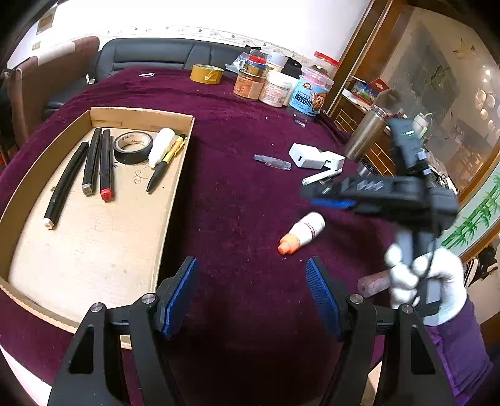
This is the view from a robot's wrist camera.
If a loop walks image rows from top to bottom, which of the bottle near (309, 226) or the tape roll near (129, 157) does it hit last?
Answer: the bottle
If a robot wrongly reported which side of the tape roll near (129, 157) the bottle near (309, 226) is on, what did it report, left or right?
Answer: left
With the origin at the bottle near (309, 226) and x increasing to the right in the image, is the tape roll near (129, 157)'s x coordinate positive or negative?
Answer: negative
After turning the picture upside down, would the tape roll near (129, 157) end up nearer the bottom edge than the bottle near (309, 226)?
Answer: yes
